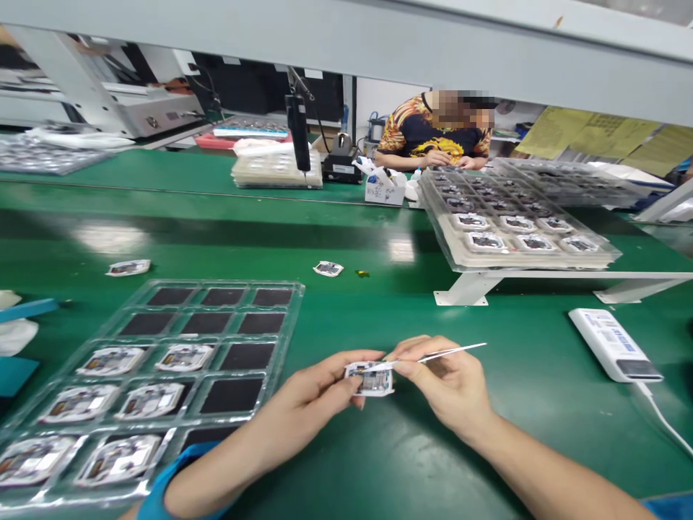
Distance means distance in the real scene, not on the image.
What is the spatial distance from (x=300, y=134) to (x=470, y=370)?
68.6cm

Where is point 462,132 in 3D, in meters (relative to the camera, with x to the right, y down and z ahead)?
(0.505, -0.739, 0.907)

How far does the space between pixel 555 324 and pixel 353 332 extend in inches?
14.30

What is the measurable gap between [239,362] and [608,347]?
1.805 feet

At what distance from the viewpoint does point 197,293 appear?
43.3cm

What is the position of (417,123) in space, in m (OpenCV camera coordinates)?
(0.293, -0.749, 0.902)

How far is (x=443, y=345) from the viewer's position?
0.200 metres

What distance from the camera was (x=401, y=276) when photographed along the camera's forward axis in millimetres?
445

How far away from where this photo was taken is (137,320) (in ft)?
1.312

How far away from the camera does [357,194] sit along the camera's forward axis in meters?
0.725

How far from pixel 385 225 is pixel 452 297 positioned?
1.390 ft

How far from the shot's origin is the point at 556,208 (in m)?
0.333

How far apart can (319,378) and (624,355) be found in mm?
452

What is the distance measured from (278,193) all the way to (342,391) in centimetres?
71.9

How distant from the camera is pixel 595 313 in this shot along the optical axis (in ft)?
1.057

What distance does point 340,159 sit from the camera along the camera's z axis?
0.718 metres

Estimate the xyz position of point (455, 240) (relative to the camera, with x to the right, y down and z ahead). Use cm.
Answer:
(14.2, -3.3, 27.5)

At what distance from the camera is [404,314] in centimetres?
37.7
